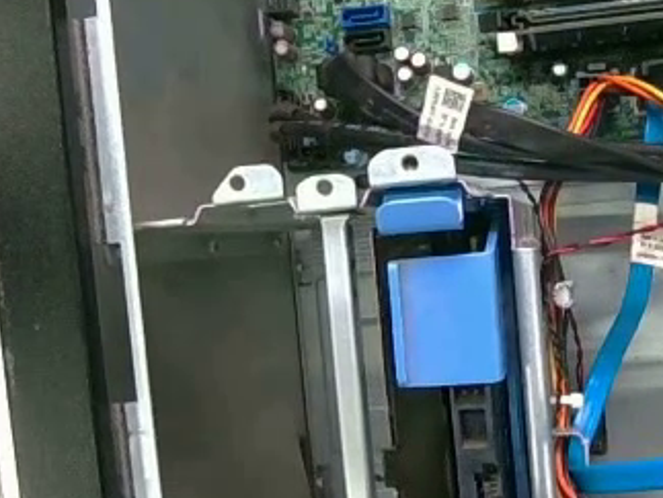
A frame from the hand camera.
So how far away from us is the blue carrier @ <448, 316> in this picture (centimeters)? Roughly 16.2 cm.
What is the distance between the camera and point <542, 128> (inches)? Roughly 9.0 in.
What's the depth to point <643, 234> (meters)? Roughly 0.241 m.
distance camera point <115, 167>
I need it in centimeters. Roughly 16.8 cm.
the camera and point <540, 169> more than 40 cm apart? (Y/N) N.
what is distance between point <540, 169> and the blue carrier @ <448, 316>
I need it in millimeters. Roughly 89 mm.
